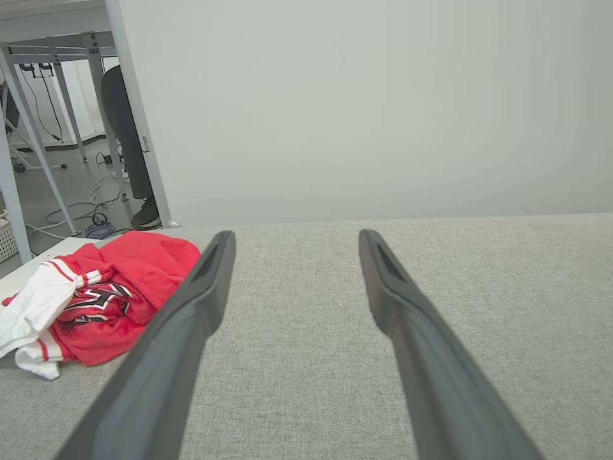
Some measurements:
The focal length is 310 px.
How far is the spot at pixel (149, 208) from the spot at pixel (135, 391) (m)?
1.407 m
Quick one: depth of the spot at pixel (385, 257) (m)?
0.093 m
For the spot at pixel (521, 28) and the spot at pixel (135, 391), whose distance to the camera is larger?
The spot at pixel (521, 28)
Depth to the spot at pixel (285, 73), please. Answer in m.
0.592 m
